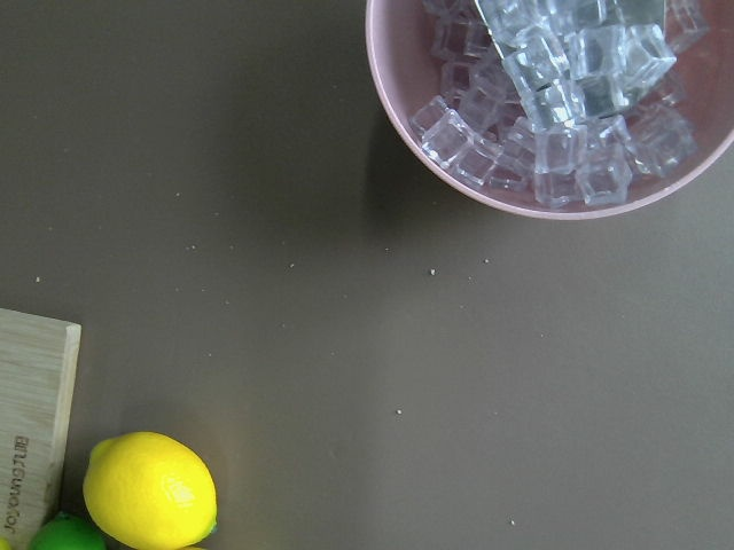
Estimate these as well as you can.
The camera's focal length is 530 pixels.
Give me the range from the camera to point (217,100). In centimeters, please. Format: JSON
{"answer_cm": 38.2}
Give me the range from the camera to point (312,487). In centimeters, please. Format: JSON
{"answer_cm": 37.6}
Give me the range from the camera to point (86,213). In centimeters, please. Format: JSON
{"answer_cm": 39.2}
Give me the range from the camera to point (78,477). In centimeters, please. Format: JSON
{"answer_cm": 39.3}
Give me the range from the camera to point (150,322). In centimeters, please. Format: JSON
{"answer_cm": 38.8}
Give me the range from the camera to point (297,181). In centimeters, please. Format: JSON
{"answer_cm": 37.6}
